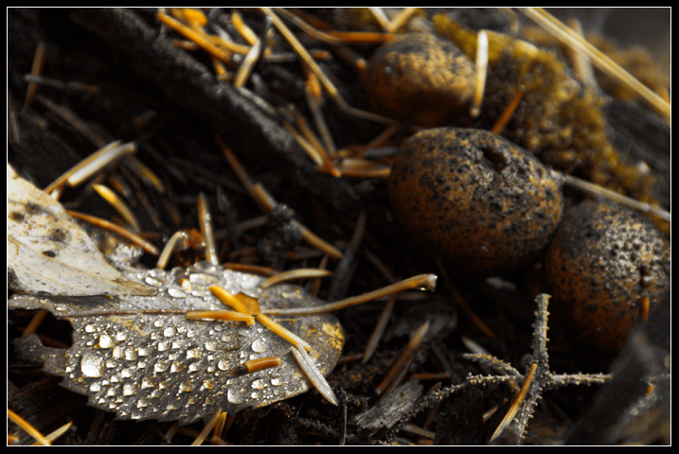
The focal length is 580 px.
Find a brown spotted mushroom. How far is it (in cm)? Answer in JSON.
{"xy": [474, 198], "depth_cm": 7.9}
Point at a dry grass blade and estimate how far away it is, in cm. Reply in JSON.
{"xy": [596, 57], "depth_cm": 10.9}
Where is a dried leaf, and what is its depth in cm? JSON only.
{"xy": [150, 324], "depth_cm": 7.0}
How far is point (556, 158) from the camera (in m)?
0.098
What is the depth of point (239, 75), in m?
0.097
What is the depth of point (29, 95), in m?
0.093
